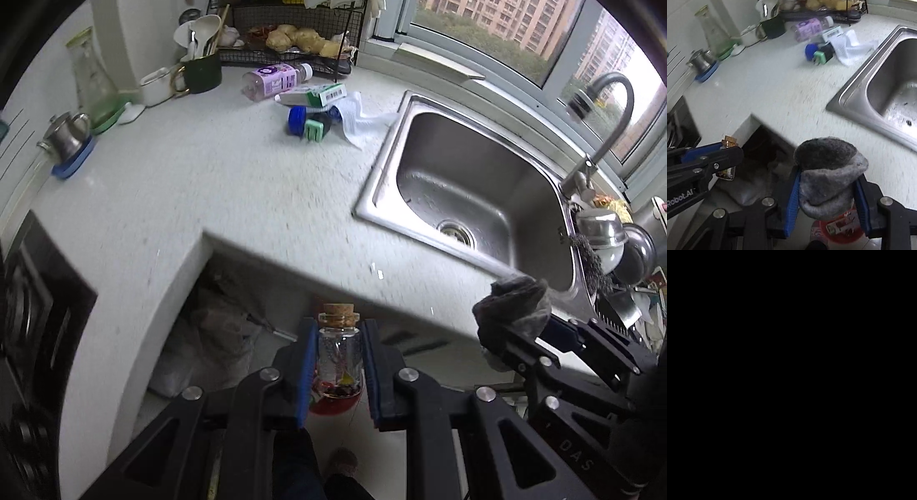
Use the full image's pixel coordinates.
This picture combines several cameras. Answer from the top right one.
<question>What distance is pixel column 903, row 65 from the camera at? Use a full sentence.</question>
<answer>In camera coordinates, pixel column 903, row 65 has a depth of 39.5 cm.</answer>
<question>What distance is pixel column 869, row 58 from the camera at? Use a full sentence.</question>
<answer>In camera coordinates, pixel column 869, row 58 has a depth of 32.9 cm.</answer>
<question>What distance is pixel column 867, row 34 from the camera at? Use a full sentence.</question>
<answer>In camera coordinates, pixel column 867, row 34 has a depth of 39.1 cm.</answer>
